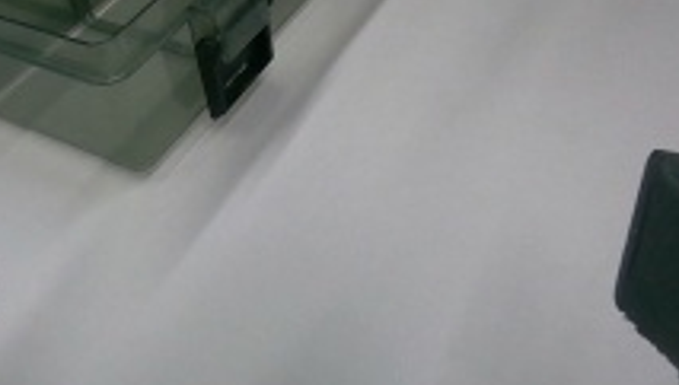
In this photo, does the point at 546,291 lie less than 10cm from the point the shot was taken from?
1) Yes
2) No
2)
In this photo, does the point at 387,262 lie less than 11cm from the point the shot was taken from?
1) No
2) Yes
1)
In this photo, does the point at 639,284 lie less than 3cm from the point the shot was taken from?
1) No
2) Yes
1)
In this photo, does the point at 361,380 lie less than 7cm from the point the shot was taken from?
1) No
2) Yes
1)
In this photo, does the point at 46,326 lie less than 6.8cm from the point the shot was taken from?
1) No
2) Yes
1)
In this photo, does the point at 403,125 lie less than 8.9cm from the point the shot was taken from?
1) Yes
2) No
2)
